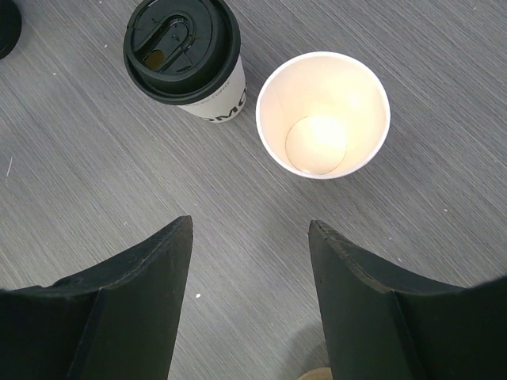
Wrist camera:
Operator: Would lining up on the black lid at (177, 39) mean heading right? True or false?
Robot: false
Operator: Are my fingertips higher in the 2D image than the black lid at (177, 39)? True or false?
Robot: false
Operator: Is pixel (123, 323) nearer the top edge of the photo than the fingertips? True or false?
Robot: false
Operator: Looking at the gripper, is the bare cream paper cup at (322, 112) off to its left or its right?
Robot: right
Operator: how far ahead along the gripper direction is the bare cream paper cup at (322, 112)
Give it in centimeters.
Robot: 17.3cm
